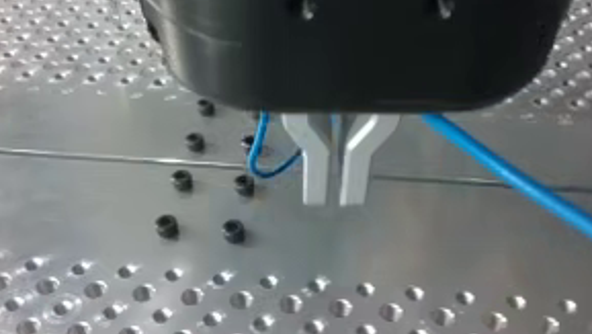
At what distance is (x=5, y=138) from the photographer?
326mm

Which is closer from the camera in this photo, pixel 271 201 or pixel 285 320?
pixel 285 320

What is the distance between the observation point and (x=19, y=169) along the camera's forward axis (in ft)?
1.012

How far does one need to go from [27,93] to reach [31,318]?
0.160 meters

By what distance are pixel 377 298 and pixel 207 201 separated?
0.092m

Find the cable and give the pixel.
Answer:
[566,214]

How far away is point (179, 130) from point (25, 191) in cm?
8.2

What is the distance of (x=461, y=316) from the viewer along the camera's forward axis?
0.248 metres

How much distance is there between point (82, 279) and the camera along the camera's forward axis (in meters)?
0.259

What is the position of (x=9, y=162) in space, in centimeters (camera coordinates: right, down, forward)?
(-14.4, -0.2, 31.2)

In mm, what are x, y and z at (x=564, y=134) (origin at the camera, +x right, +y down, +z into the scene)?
(143, -17, 334)

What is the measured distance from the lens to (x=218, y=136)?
0.329 metres

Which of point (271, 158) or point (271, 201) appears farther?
point (271, 158)

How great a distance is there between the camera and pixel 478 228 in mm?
283

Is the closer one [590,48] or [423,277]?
[423,277]

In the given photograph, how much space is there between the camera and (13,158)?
31.4cm

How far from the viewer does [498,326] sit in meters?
0.245
